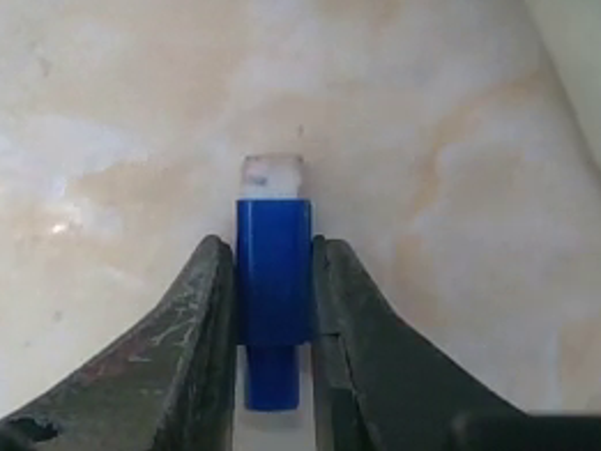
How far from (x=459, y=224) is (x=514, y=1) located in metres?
0.041

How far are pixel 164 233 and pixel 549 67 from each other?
7.4 centimetres

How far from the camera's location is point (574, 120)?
0.159 metres

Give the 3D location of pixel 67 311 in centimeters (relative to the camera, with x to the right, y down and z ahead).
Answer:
(-3.9, 1.4, 15.3)

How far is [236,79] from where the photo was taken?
156 mm

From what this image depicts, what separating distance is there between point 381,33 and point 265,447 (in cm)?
7.4

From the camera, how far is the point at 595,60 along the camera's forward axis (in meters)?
0.146

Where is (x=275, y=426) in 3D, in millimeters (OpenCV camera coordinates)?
(-4, 33, 155)

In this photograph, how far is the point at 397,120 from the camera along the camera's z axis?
157 mm

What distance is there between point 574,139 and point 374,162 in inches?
1.42

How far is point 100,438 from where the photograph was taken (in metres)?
0.072

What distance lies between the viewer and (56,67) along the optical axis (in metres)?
0.154

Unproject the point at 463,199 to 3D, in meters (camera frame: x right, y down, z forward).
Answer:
(0.029, -0.005, 0.158)

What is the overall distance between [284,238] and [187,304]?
3.4cm

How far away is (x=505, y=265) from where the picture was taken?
15.8 centimetres

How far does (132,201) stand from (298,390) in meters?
0.042

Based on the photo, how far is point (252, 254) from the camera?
0.461 feet

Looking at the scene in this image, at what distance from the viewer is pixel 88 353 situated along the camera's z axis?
0.154 meters

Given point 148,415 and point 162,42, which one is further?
point 162,42

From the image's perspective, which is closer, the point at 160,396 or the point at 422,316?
the point at 160,396
